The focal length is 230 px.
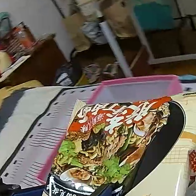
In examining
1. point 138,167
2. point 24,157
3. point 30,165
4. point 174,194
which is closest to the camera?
point 174,194

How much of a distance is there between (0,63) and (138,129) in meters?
1.39

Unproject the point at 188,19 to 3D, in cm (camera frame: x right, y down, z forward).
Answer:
(65.1, -62.3, 164.6)

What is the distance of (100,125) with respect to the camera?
163mm

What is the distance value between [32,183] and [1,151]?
0.33m

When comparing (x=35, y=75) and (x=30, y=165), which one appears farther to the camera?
(x=35, y=75)

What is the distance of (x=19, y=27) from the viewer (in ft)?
4.62

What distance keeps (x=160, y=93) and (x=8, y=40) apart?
131.2 cm

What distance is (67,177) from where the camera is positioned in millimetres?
157

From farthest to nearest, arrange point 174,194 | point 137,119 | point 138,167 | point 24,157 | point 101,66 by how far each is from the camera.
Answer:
1. point 101,66
2. point 24,157
3. point 137,119
4. point 138,167
5. point 174,194

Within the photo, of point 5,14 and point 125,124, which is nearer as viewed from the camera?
point 125,124

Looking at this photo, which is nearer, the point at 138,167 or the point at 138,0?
the point at 138,167

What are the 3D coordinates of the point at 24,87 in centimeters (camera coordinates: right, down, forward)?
(-40.4, -6.9, 124.6)

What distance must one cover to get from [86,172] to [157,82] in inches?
14.33

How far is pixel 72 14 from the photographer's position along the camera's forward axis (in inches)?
75.05

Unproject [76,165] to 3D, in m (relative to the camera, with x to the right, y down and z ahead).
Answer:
(-0.015, 0.045, 0.156)

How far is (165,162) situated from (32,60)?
134.2 centimetres

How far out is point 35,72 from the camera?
136.8 cm

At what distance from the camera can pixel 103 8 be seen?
5.185ft

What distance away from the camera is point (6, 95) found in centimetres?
119.8

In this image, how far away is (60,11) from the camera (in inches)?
77.78

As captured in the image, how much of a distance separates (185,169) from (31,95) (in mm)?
1000

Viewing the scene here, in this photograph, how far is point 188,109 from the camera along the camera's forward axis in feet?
0.42
